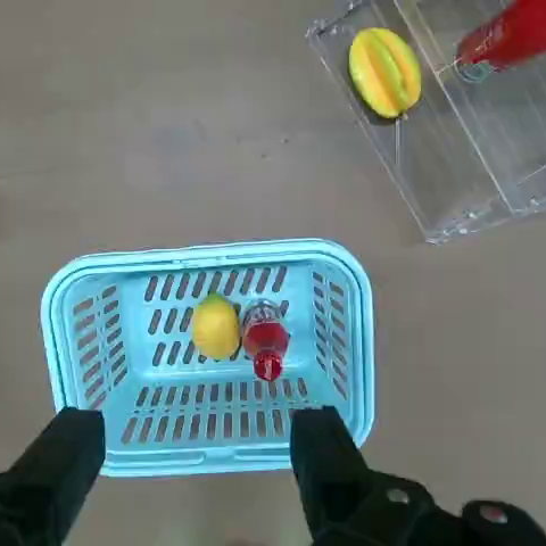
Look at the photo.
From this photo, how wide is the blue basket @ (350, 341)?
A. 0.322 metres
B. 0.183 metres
A.
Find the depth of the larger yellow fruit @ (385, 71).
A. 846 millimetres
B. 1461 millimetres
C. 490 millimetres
C.
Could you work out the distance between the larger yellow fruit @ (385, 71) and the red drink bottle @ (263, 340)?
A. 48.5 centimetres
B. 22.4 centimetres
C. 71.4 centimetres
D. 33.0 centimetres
D.
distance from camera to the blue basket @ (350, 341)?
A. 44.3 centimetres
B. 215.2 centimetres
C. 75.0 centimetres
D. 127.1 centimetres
A.
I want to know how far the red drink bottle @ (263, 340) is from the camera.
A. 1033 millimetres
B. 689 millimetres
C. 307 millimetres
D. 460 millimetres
D.
